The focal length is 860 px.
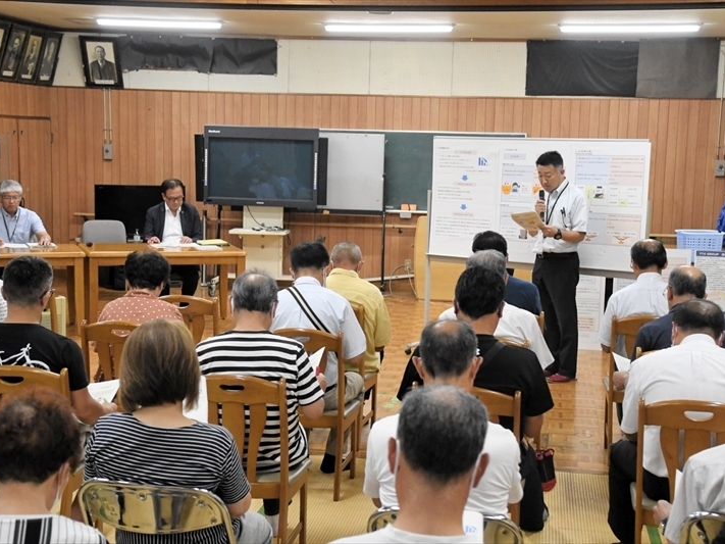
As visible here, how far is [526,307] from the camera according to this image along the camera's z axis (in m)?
5.30

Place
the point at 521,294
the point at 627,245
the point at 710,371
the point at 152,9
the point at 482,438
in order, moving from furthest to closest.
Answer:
the point at 152,9 > the point at 627,245 > the point at 521,294 > the point at 710,371 > the point at 482,438

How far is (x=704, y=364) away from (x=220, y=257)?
530 centimetres

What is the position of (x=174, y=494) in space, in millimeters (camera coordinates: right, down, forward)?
(-503, 596, 2295)

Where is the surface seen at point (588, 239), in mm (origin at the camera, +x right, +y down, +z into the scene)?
(1843, -266, 6974)

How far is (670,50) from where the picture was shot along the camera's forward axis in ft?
32.9

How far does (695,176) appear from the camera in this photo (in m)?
10.3

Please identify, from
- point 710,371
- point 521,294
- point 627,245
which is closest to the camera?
point 710,371

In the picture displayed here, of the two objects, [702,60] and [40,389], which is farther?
[702,60]

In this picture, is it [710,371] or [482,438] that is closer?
[482,438]

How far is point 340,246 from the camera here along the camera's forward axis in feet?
16.9

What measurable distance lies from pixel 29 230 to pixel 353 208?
13.3 ft

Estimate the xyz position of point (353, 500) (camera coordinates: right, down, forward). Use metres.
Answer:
(-0.05, 1.17, 4.39)

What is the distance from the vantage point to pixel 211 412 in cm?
319

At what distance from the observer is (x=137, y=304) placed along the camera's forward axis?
171 inches

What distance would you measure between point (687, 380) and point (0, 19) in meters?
8.88

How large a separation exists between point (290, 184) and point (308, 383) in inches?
290

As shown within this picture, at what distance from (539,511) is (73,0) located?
23.6ft

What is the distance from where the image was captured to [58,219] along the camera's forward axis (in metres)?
11.3

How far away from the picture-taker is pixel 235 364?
10.8ft

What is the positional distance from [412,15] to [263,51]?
2.57 metres

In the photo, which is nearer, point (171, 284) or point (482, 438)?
point (482, 438)

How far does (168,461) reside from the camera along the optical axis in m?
2.40
